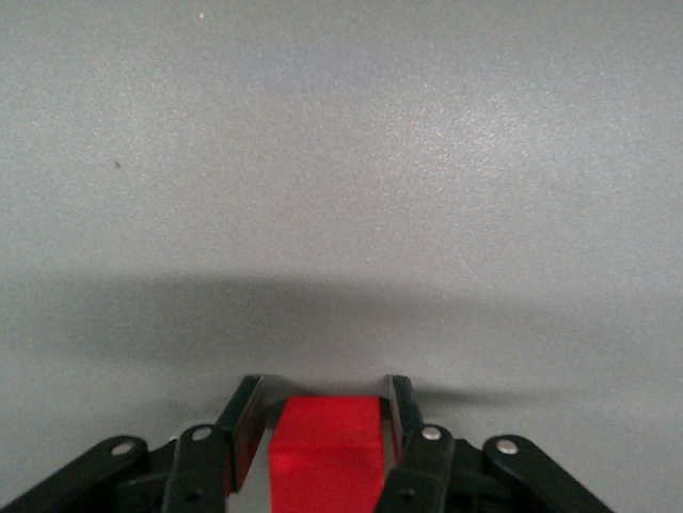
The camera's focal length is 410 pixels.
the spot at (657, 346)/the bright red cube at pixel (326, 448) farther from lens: the spot at (657, 346)
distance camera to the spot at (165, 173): 15 cm
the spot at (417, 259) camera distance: 15 cm
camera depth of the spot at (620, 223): 15 cm
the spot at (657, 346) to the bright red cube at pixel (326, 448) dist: 13 cm
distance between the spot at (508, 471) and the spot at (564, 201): 10 cm
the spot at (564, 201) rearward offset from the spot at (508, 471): 5 cm
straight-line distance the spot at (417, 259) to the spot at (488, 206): 3 cm
